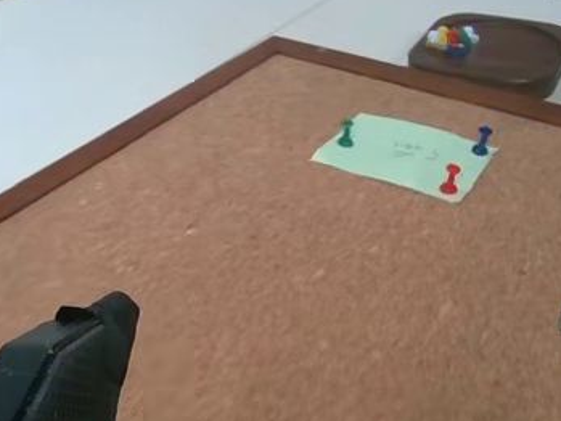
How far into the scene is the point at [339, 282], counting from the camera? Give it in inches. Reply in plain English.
The point at [339, 282] is at a depth of 9.2 in.
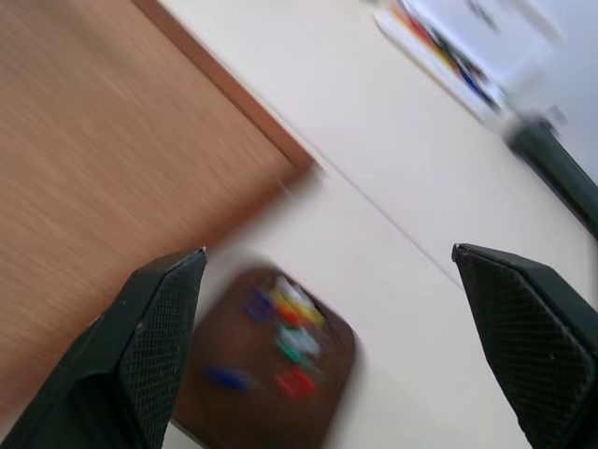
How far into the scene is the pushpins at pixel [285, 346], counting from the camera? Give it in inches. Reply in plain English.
The pushpins at pixel [285, 346] is at a depth of 7.3 in.
